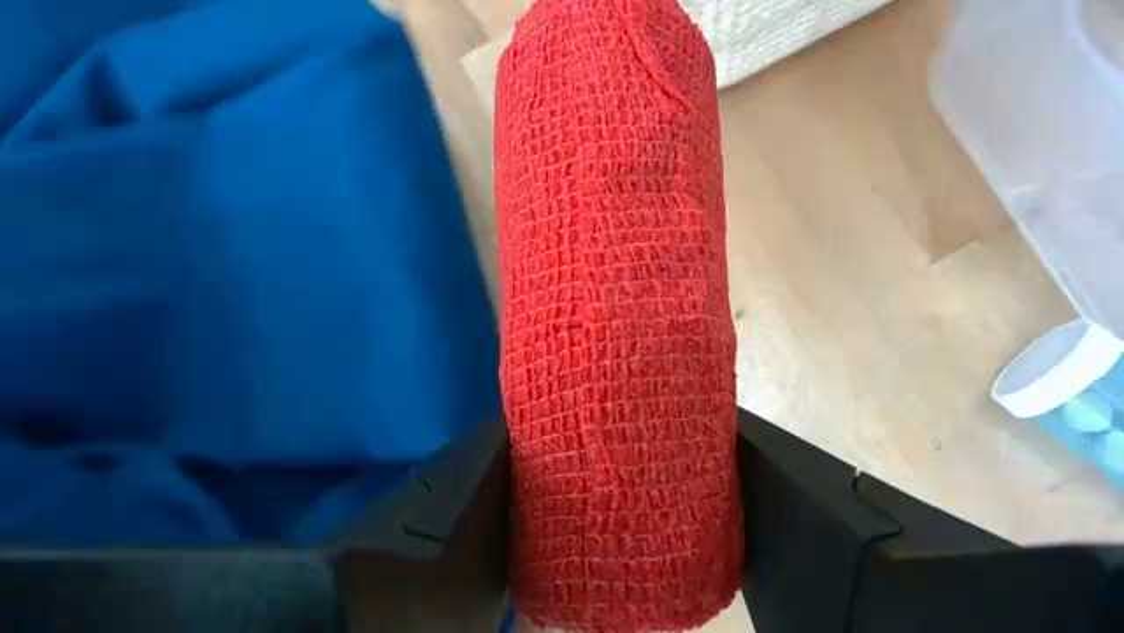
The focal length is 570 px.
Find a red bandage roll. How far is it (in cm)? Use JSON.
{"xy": [615, 299], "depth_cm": 8.0}
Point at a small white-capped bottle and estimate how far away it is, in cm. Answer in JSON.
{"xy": [1054, 373], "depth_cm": 12.4}
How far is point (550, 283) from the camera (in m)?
0.083
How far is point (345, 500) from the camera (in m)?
0.141
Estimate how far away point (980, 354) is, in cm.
14.9
